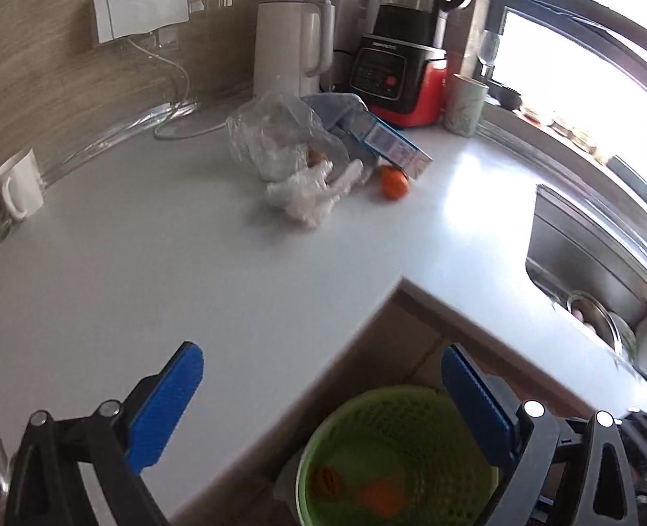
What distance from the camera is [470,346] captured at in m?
0.278

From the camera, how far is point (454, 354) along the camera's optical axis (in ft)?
0.325

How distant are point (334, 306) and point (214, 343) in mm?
105

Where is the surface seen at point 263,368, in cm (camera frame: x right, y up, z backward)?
(-4.5, -7.8, -20.6)

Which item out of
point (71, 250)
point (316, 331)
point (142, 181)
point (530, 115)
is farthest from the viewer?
point (530, 115)

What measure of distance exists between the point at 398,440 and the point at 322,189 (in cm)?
44.0

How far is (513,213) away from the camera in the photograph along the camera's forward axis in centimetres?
38.9

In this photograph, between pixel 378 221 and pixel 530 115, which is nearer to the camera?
pixel 378 221

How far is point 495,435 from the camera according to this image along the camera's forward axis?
6.4 cm

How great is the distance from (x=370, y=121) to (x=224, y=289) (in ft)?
0.869

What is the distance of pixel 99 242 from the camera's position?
27.4 centimetres

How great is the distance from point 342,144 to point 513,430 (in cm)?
35.8

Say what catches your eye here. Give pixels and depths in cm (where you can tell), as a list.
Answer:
- small orange fruit [393,182]: 35.3 cm
- sink [579,263]

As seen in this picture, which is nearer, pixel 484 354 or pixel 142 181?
pixel 484 354

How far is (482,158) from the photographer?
520 millimetres

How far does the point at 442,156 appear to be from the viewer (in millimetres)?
491

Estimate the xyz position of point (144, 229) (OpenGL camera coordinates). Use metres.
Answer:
(-0.206, 0.040, -0.295)

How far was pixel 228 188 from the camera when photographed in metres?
0.357
